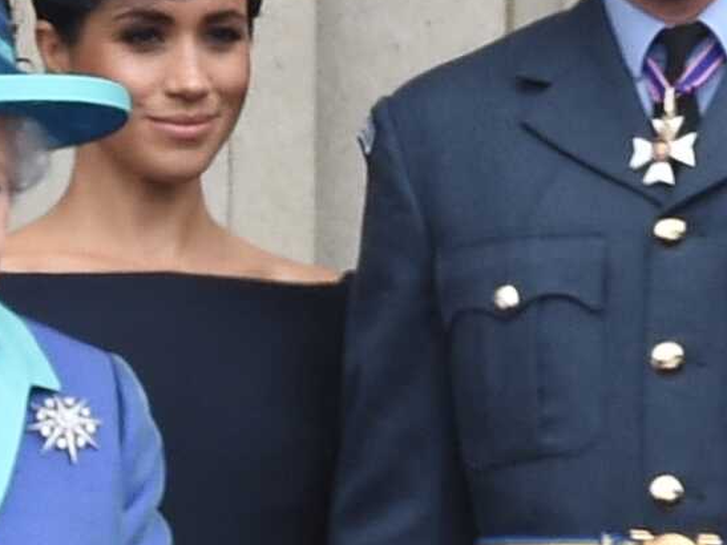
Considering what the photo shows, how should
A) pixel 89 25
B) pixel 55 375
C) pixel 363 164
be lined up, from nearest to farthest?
pixel 55 375 < pixel 89 25 < pixel 363 164

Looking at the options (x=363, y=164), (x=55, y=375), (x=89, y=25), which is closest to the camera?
(x=55, y=375)

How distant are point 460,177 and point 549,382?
1.29ft

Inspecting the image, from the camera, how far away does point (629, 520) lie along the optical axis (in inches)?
366

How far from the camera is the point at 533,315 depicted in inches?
371

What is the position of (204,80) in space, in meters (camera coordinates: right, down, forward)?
(-0.19, -0.23, 10.19)

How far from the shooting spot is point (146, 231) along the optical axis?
10334mm

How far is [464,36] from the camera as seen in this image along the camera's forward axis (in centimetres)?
1341

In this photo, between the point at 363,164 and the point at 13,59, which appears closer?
the point at 13,59

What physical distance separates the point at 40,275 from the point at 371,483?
72 cm

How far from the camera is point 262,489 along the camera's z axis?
1003cm

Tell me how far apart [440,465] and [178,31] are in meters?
0.84

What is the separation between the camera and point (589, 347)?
30.9ft

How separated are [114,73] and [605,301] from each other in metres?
0.96

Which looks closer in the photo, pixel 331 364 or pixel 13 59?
pixel 13 59

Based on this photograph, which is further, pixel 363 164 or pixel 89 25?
pixel 363 164

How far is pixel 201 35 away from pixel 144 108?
5.0 inches

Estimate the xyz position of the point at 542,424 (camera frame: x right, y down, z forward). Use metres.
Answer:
(0.19, 0.16, 9.37)

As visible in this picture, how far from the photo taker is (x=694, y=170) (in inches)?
375

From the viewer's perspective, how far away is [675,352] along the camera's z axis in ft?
30.7

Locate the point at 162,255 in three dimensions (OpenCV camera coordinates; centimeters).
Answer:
(-24, -2, 1033)

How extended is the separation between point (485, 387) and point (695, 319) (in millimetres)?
244

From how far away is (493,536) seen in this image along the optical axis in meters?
9.50
